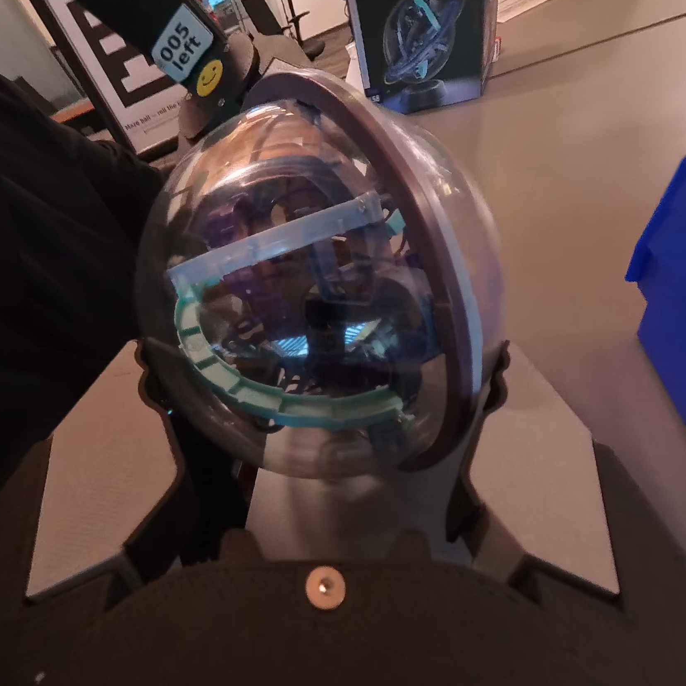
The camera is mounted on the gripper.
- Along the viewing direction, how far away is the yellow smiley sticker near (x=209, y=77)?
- Relative to the camera, the yellow smiley sticker near (x=209, y=77) sits at a depth of 23.5 cm.
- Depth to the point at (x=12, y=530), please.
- The range from the camera to the point at (x=12, y=530) is 5.6 cm.
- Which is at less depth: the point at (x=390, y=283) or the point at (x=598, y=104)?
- Measured from the camera, the closer of the point at (x=390, y=283) and the point at (x=598, y=104) is the point at (x=390, y=283).
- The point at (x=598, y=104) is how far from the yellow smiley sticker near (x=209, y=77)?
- Going straight from the yellow smiley sticker near (x=209, y=77) to the point at (x=598, y=104) covers 42.3 cm.
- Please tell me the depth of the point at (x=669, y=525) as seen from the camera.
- The distance between the lens and the point at (x=669, y=525) is 14.4 cm.
